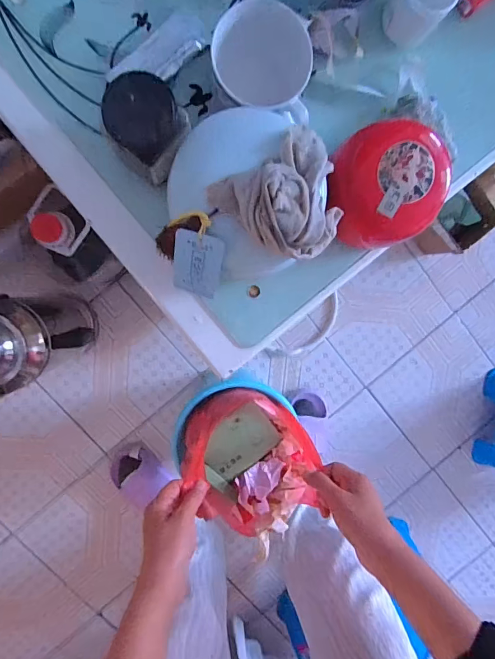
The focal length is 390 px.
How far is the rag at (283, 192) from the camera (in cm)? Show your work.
Endpoints: (212, 210), (317, 134)
True size ≈ 12.6 cm
Apparent size = √((317 − 212)² + (210 − 134)²) = 130 px
Distance = focal length × true size ÷ apparent size = 390 × 12.6 ÷ 130 = 37.8 cm
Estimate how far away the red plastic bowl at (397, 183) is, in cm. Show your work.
Endpoints: (389, 119), (389, 246)
True size ≈ 14.8 cm
Apparent size = 246 − 119 = 127 px
Distance = focal length × true size ÷ apparent size = 390 × 14.8 ÷ 127 = 45.4 cm
